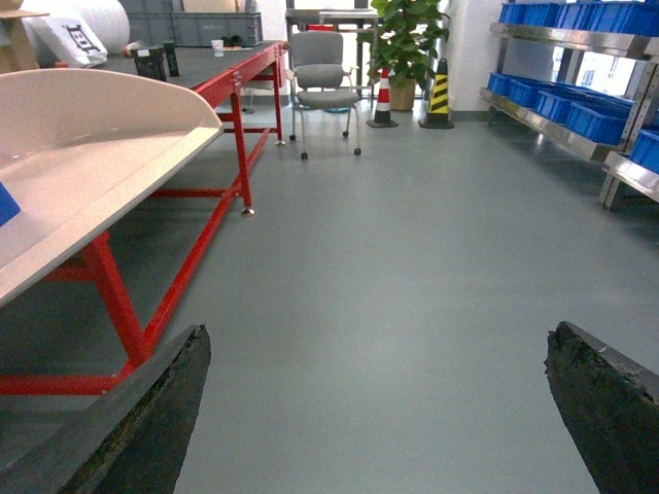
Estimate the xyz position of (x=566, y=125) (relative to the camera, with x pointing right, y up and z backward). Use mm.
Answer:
(1492, 849, -2664)

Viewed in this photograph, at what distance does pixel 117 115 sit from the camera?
1.209 ft

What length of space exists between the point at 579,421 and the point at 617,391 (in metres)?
0.013

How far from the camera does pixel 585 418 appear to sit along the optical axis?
0.275 feet

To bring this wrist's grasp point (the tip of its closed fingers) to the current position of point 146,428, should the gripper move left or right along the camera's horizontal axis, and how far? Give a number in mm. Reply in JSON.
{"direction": "left", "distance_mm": 42}

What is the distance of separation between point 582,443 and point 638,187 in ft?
8.069

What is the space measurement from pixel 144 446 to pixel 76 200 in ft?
0.936

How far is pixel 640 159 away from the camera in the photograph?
204.9 cm

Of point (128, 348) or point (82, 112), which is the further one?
point (128, 348)

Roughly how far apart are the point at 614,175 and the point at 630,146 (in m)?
0.211

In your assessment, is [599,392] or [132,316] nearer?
[599,392]

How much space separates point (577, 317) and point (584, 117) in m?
1.510

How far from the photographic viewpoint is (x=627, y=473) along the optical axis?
0.244 feet

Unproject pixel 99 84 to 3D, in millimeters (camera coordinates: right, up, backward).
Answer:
(-207, 150, -361)

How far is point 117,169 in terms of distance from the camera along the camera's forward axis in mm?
331

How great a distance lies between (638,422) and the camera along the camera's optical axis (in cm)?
7.1

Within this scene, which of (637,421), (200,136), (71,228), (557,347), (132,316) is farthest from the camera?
(132,316)

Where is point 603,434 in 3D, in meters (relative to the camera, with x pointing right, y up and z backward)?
(0.051, -0.034, -0.079)

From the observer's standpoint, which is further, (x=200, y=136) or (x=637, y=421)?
(x=200, y=136)

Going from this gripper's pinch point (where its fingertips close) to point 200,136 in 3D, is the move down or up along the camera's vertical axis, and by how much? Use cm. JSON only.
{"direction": "up", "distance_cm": 12.5}

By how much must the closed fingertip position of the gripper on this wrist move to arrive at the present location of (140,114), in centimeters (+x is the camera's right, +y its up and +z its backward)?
(-18.3, 14.9, -26.6)

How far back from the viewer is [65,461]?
6.1cm

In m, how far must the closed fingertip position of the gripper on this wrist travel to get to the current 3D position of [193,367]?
0.042

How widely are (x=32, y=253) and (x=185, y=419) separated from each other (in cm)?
21.0

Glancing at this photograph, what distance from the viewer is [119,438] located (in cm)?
6.6

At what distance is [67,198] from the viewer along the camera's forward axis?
0.302m

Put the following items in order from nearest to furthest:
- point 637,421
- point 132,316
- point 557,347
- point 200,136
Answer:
1. point 637,421
2. point 557,347
3. point 200,136
4. point 132,316
